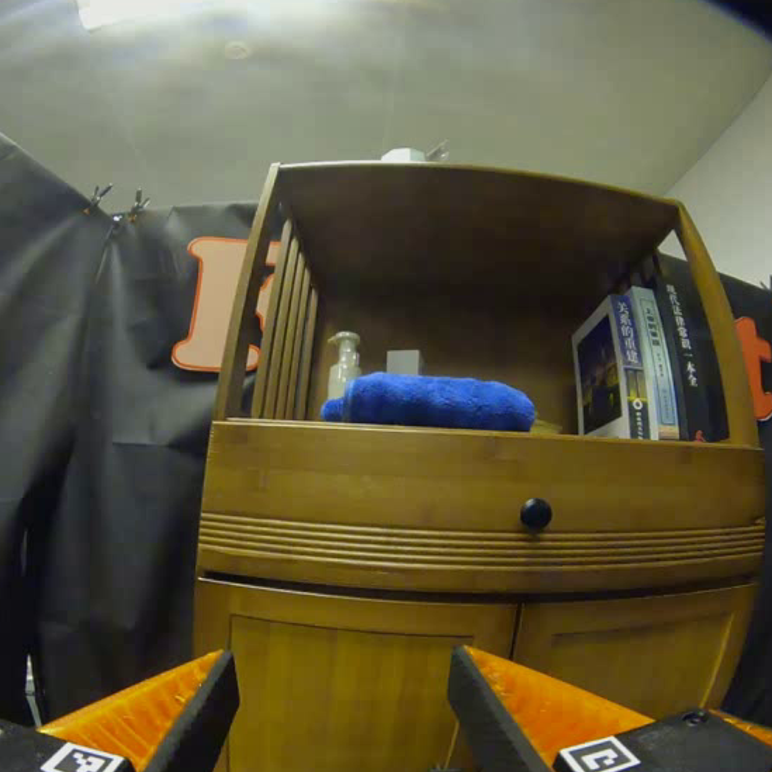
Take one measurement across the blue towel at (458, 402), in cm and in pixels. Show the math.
Real span ≈ 16.3 cm
Opposite edges: (349, 396), (532, 407)
Span in pixels = √((532 - 349)² + (407 - 396)²) = 183 px
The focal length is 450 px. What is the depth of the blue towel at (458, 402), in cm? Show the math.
Depth = focal length · real span / span in pixels = 450 · 16.3 / 183 = 40.1 cm
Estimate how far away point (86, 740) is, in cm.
7.3
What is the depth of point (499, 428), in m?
0.362
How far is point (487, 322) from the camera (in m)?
0.714
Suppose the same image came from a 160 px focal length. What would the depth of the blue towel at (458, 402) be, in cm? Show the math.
Depth = focal length · real span / span in pixels = 160 · 16.3 / 183 = 14.3 cm
